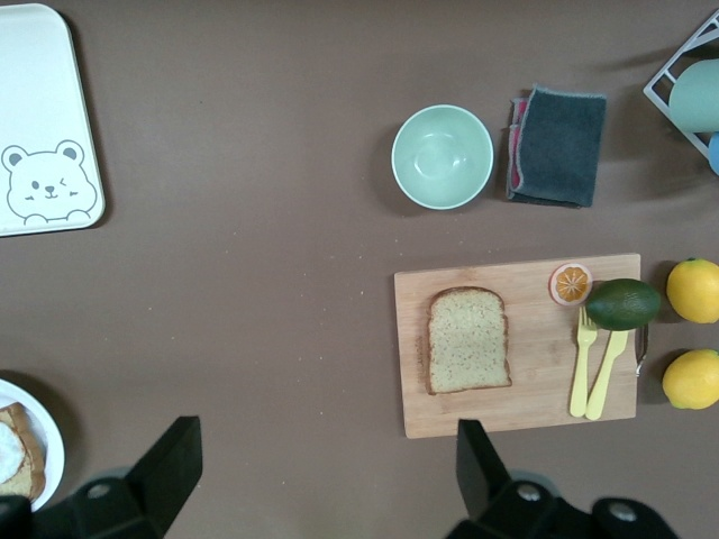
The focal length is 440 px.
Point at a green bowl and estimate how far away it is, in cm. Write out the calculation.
Pixel: (443, 156)
Opposite edges: (442, 104), (442, 209)
Size in the image = 209 - 104 = 105 px
Real size ≈ 12.2 cm
Depth = focal length · real size / size in the image = 440 · 12.2 / 105 = 51.1 cm
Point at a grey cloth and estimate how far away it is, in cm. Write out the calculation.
Pixel: (555, 146)
Opposite edges: (546, 204), (561, 91)
Size in the image = √((561 - 546)² + (204 - 91)²) = 114 px
Real size ≈ 14.0 cm
Depth = focal length · real size / size in the image = 440 · 14.0 / 114 = 54.0 cm
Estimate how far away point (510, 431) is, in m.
0.627
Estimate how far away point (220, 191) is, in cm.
56.8
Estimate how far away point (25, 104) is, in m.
0.545
